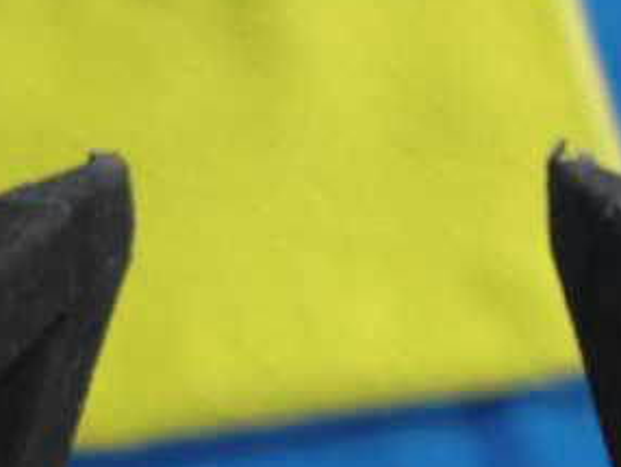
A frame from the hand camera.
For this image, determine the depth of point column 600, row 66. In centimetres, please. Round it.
It's 37 cm away.
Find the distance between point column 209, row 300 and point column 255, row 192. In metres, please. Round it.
~0.03 m
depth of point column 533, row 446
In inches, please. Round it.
I'd say 13 in.
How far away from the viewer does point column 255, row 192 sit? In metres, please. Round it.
Its depth is about 0.34 m.
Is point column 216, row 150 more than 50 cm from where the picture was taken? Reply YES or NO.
NO
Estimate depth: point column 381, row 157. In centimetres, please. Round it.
Looks like 35 cm.
